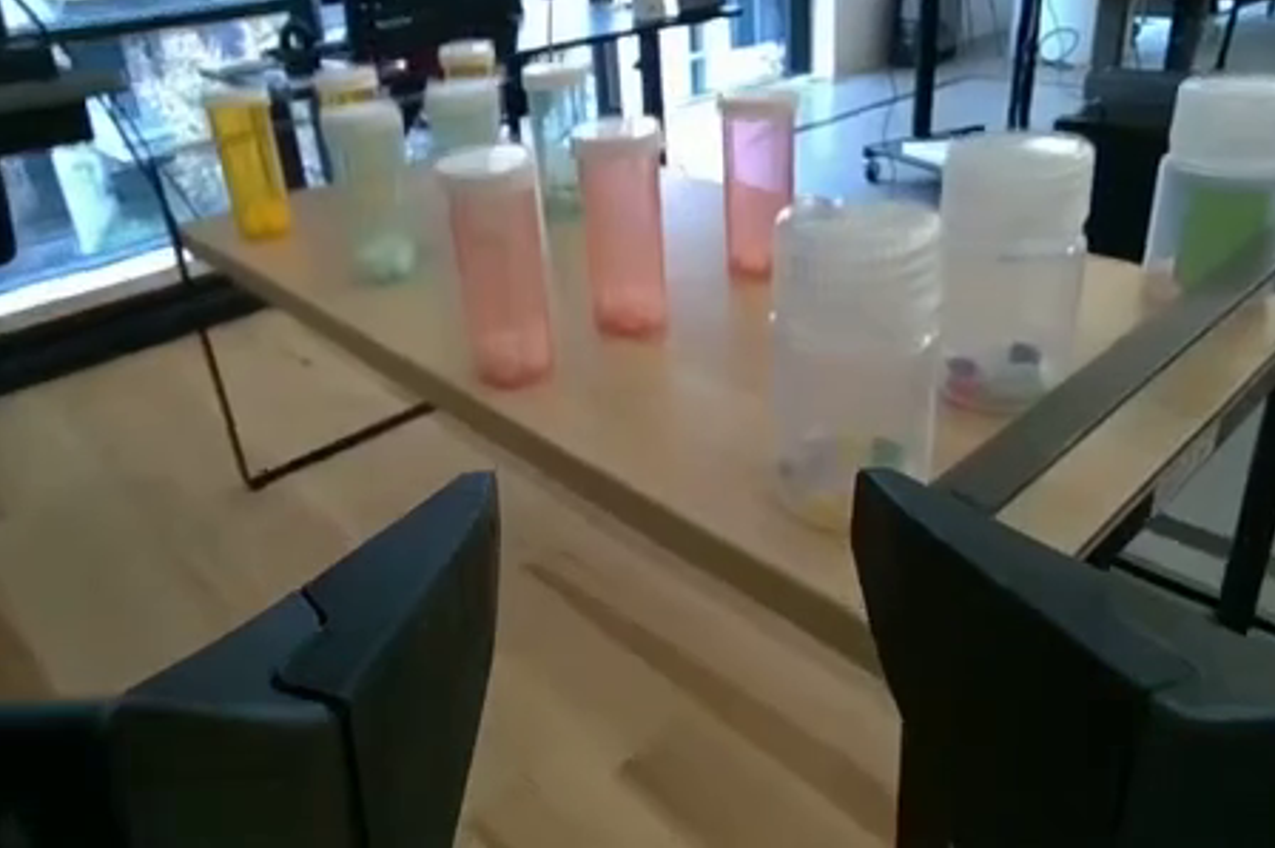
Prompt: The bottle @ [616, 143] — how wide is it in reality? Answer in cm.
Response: My estimate is 2.2 centimetres.

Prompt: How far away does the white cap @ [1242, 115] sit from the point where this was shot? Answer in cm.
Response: That's 24.4 centimetres.

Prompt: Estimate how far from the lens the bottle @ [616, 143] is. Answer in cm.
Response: 25.2 centimetres or so.

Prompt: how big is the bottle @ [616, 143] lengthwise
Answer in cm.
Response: Approximately 6.4 centimetres.

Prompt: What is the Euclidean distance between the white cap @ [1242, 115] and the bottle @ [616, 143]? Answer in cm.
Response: About 16.7 centimetres, straight-line.

